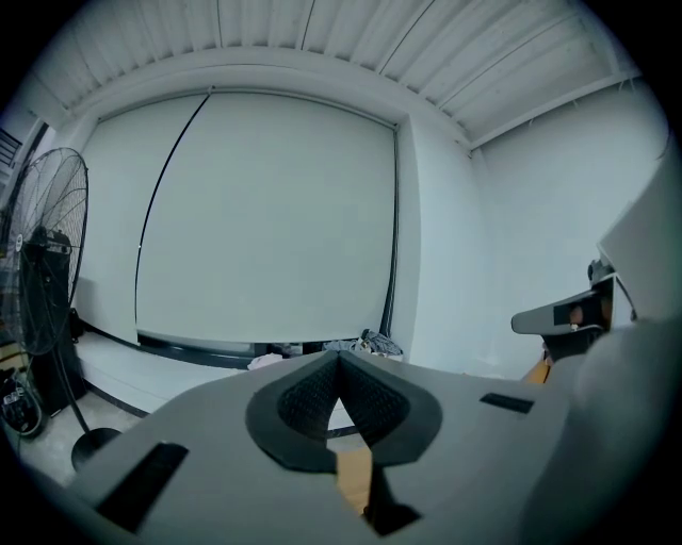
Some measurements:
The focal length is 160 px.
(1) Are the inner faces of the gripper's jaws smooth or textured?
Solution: Textured
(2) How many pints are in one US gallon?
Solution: 8 pints
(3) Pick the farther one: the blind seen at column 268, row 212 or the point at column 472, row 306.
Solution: The point at column 472, row 306.
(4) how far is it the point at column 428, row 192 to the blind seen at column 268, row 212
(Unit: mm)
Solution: 994mm.
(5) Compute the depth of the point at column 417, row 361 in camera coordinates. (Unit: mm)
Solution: 846mm.
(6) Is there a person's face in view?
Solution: No, there is no face in view.
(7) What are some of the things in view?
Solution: A fan, window blinds, gripper jaws, white walls and a pile of fabric
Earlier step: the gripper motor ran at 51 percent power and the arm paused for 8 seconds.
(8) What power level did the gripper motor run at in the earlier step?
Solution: 51 percent
